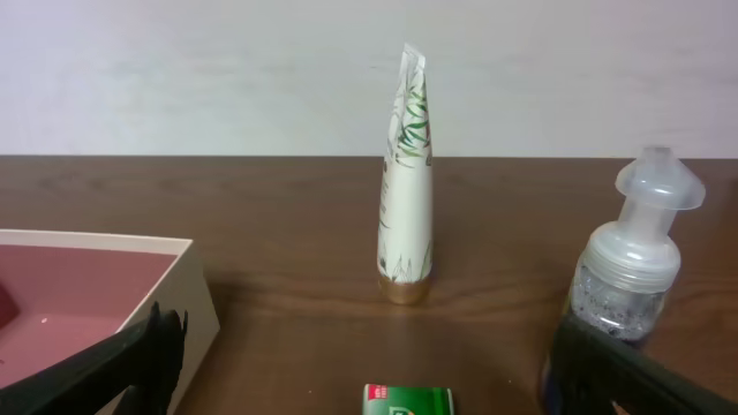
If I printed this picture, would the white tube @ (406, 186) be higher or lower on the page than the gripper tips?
In the picture, the white tube @ (406, 186) appears higher than the gripper tips.
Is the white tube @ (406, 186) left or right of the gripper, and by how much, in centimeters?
Maybe 2.9 cm to the right.
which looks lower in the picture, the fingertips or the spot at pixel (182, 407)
The spot at pixel (182, 407) is lower in the picture.
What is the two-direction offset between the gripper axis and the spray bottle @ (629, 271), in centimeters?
You'd move 13.3 cm to the right and 3.7 cm down.
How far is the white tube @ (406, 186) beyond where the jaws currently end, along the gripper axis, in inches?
It's 7.3 in.
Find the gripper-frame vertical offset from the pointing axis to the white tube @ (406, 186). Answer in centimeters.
The up/down offset of the white tube @ (406, 186) from the tool axis, in the gripper's frame, is 3.0 cm down.
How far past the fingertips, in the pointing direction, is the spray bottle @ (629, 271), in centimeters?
It's 8.7 cm.
